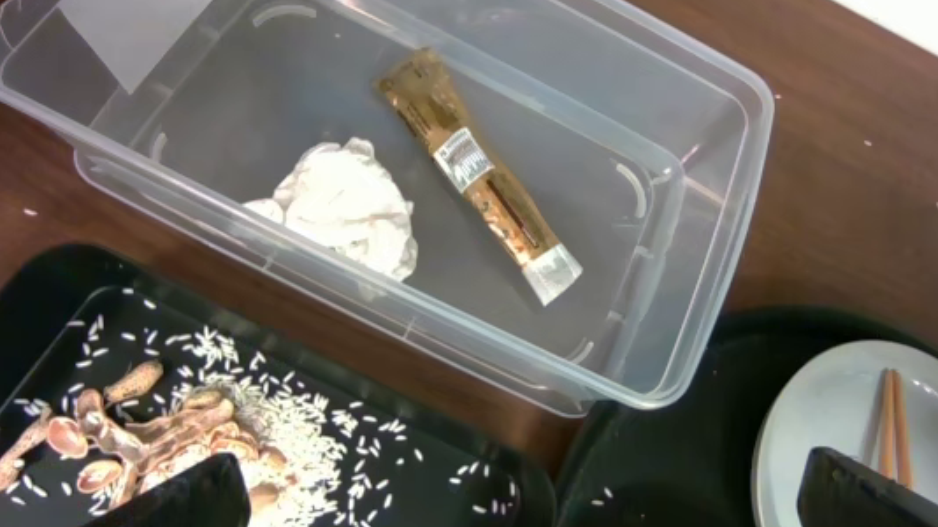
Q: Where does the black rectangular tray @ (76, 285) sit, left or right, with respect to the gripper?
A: Left for the black rectangular tray @ (76, 285).
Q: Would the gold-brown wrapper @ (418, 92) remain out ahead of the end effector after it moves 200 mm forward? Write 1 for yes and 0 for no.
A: 1
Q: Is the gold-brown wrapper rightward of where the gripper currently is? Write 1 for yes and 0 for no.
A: 0
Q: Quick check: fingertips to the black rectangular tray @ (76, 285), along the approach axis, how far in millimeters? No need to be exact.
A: 181 mm in the pointing direction.
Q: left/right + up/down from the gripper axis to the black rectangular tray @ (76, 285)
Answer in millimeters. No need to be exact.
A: Go 226 mm to the left and 54 mm down.
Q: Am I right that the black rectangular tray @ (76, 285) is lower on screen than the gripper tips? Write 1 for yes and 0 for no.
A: 0.
